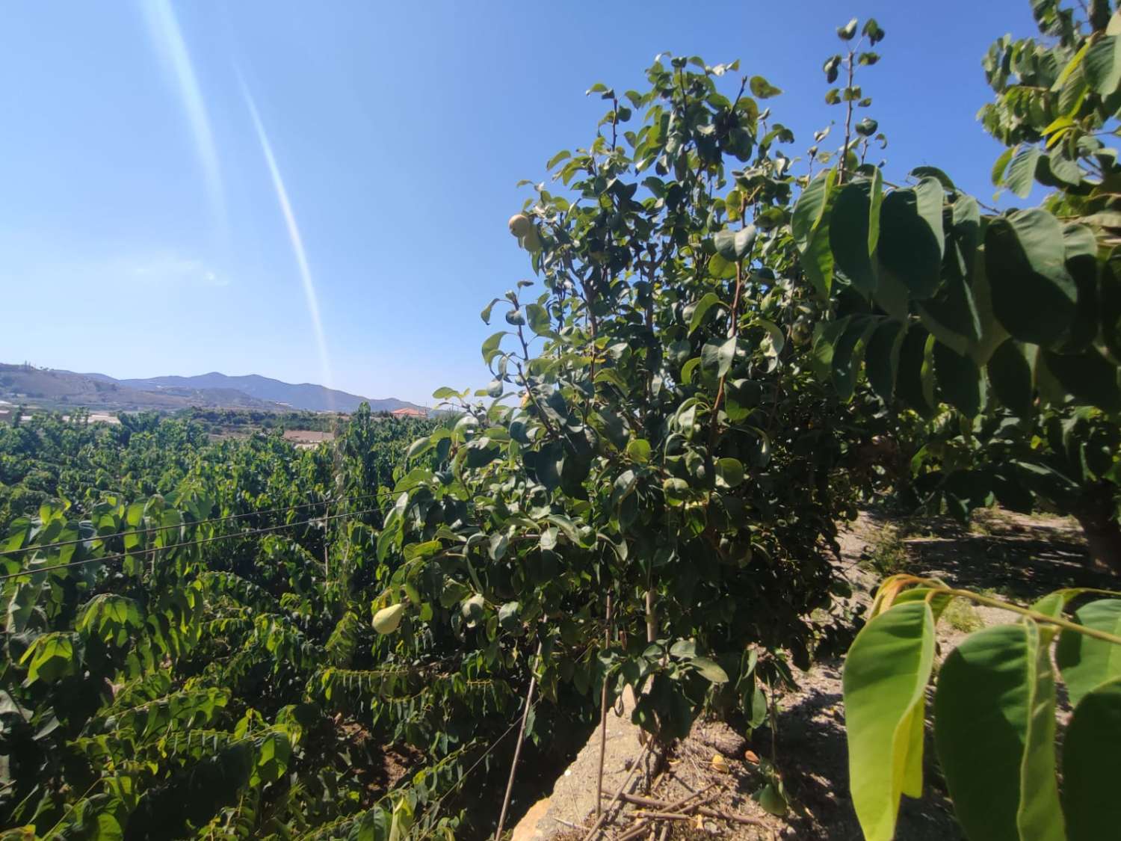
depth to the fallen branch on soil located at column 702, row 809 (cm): 168
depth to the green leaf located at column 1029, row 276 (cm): 72
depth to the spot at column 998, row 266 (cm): 73
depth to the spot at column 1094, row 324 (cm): 75
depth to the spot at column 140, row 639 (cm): 196
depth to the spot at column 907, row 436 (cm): 156
